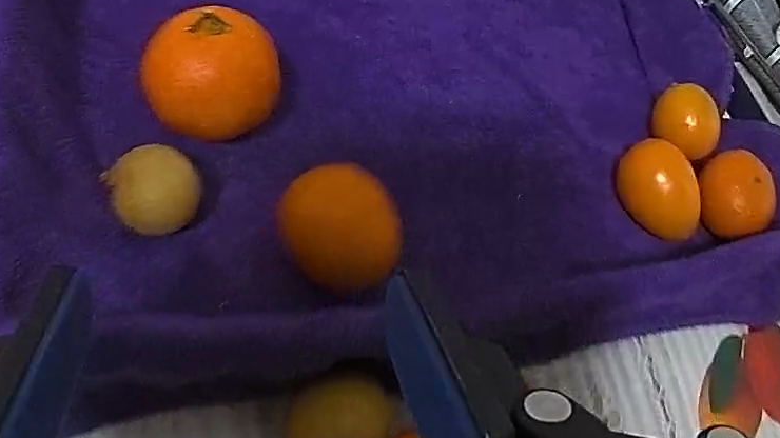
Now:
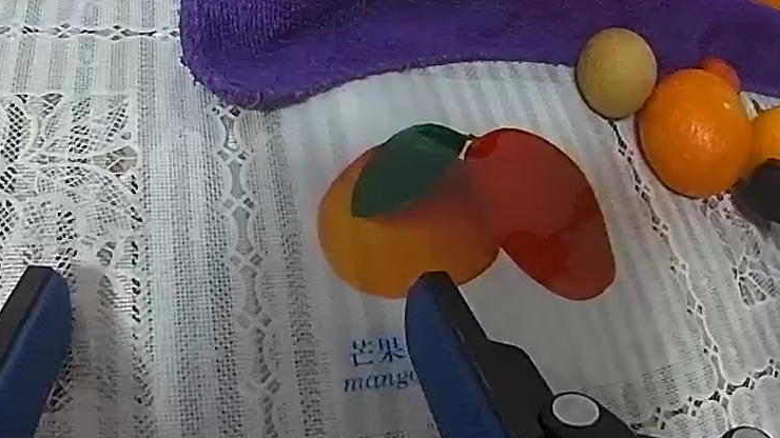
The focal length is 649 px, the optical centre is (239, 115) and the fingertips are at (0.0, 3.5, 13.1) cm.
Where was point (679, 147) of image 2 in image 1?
out of view
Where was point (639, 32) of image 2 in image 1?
[378, 366]
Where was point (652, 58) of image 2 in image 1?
[384, 411]
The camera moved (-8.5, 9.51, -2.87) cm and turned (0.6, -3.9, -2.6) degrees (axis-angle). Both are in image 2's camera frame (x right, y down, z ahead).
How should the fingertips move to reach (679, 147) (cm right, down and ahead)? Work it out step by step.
Same point in image 1: out of view, so can't triangulate
Estimated depth ≈ 15.3 cm
Right of the camera ≈ 12.5 cm
Down from the camera ≈ 0.9 cm
From the fingertips = (right, down, depth) − fingertips = (12.5, 0.9, 15.3) − (0.0, 3.5, 13.1) = (12.5, -2.6, 2.2) cm
Between the fingers? no
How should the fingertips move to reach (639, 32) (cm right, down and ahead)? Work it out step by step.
Same point in image 1: (378, 366)
Lens distortion: too large to triangulate
Estimated depth ≈ 17.8 cm
Right of the camera ≈ 12.8 cm
Down from the camera ≈ -2.7 cm
From the fingertips = (right, down, depth) − fingertips = (12.8, -2.7, 17.8) − (0.0, 3.5, 13.1) = (12.8, -6.2, 4.7) cm
Between the fingers? no
